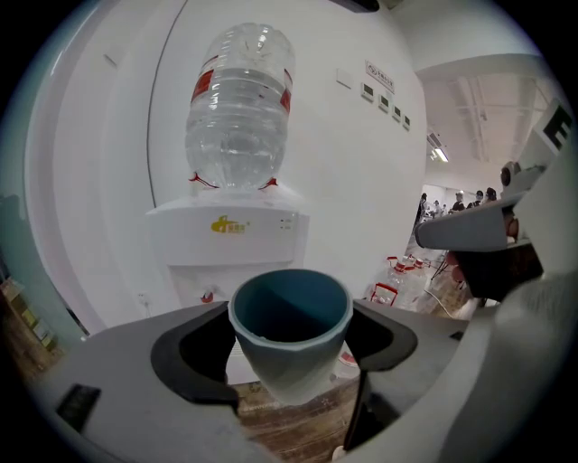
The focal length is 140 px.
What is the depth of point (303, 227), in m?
0.27
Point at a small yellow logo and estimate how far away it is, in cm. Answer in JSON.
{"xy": [223, 225], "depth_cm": 21.0}
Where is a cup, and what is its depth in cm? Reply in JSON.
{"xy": [290, 317], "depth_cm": 10.2}
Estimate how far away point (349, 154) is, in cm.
56.0
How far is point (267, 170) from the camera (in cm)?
30.5
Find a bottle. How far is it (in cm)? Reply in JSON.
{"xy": [237, 119], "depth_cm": 20.1}
